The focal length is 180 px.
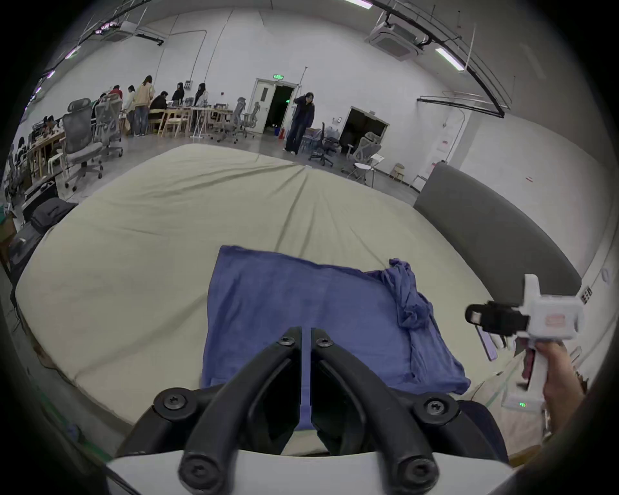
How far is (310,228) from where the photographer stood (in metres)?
0.583

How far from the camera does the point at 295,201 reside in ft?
2.302

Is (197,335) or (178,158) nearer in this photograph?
(197,335)

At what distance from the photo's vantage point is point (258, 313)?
0.306 meters

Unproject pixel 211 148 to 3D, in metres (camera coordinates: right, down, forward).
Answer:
(-0.675, -0.684, 1.022)

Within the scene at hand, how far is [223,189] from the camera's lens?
607 millimetres

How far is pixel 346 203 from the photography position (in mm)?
879

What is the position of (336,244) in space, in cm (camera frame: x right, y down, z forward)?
(8.3, -1.1, 55.8)

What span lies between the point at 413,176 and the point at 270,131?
6.269 metres

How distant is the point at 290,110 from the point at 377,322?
699.0 centimetres

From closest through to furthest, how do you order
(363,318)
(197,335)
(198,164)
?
1. (197,335)
2. (363,318)
3. (198,164)

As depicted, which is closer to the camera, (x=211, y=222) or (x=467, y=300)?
(x=211, y=222)

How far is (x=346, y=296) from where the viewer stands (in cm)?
40.3

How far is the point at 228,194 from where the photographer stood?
58.9 centimetres

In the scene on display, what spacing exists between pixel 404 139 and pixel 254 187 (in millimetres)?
7778

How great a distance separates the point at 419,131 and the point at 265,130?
6159mm

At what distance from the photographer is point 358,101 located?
5056 millimetres
